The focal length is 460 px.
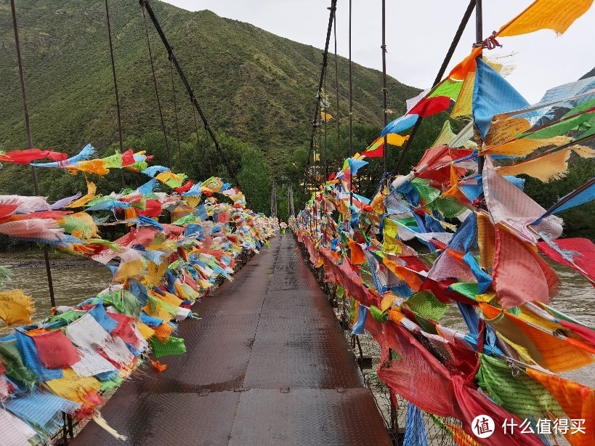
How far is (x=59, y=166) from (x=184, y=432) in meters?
1.43

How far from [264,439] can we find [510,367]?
56.4 inches

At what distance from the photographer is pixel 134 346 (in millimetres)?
2277

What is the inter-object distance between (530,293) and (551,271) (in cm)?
13

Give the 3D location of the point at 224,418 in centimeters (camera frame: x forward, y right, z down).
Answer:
(246, -39, 105)

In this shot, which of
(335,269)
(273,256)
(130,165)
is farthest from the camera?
(273,256)

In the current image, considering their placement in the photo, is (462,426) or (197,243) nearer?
(462,426)

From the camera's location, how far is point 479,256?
1.50 metres

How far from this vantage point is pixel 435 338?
157cm

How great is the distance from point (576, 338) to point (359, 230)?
264 centimetres

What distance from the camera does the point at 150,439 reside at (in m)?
2.29

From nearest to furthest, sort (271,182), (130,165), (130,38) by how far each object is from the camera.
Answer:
1. (130,165)
2. (271,182)
3. (130,38)

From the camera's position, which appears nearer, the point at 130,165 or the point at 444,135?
the point at 444,135

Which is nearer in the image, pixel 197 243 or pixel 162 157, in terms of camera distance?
pixel 197 243

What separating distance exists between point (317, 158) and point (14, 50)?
17.9m

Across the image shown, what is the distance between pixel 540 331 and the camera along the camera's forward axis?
1.18 m

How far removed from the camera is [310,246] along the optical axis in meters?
9.73

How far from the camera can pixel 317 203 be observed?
944 centimetres

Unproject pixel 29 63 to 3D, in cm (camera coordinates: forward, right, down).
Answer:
(3039, -1770, -1053)

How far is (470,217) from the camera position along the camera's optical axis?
147 centimetres

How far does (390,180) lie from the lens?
3031 mm

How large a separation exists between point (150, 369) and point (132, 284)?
0.90m

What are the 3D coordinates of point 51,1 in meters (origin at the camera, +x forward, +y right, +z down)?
(61.03, -32.65, -29.33)
